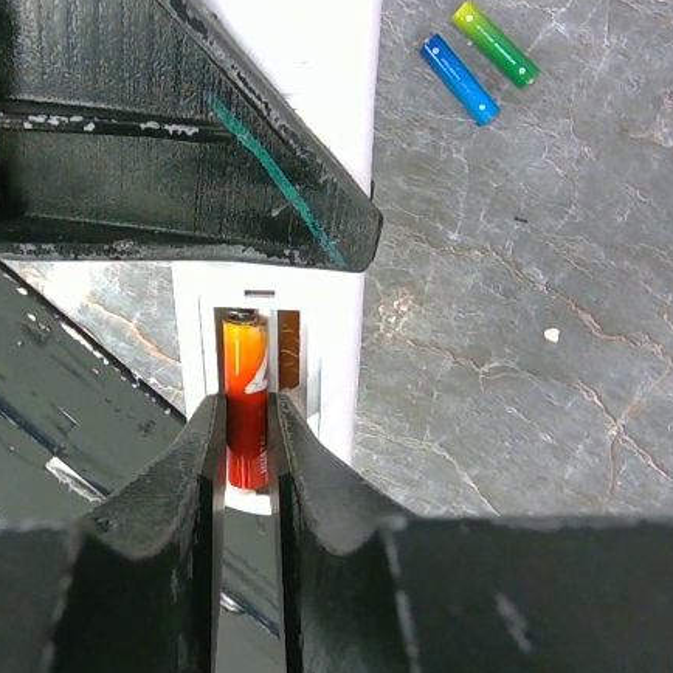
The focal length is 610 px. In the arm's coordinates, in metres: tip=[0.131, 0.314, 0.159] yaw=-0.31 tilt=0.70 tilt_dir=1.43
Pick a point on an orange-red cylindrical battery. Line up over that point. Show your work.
Orange-red cylindrical battery: at (244, 327)
Spot straight below the gripper: (244, 406)
Gap right in the image ≈ 0.002 m
Gap up in the image ≈ 0.021 m
Image right, in the arm's axes = (cos(yaw), sin(yaw)) = (cos(-0.31), sin(-0.31)) = (0.952, -0.305)
Image up, in the arm's axes = (-sin(yaw), cos(yaw)) = (0.305, 0.952)
Move = gap right × image right + gap up × image up = 0.002 × (0.952, -0.305) + 0.021 × (0.305, 0.952) = (0.008, 0.019) m
Target = tip + move = (0.131, 0.314) + (0.008, 0.019) = (0.139, 0.333) m
Length of the move = √(0.008² + 0.019²) = 0.021 m
Lined up to begin with (within 0.02 m)? 0.021 ≥ 0.02, so no
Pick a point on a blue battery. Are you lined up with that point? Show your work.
Blue battery: at (436, 53)
Spot straight below the gripper: (244, 406)
Gap right in the image ≈ 0.063 m
Gap up in the image ≈ 0.112 m
Image right, in the arm's axes = (cos(yaw), sin(yaw)) = (cos(-0.31), sin(-0.31)) = (0.952, -0.305)
Image up, in the arm's axes = (-sin(yaw), cos(yaw)) = (0.305, 0.952)
Move = gap right × image right + gap up × image up = 0.063 × (0.952, -0.305) + 0.112 × (0.305, 0.952) = (0.094, 0.087) m
Target = tip + move = (0.131, 0.314) + (0.094, 0.087) = (0.225, 0.401) m
Length of the move = √(0.094² + 0.087²) = 0.128 m
Lined up (within 0.02 m)? 0.128 ≥ 0.02, so no
